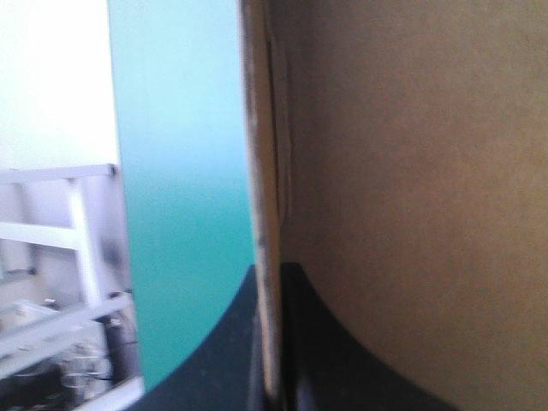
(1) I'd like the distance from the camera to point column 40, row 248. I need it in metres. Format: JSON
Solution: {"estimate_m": 2.4}
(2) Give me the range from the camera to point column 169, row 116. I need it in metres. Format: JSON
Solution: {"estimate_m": 0.4}
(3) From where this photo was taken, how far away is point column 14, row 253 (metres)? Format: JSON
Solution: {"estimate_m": 2.5}
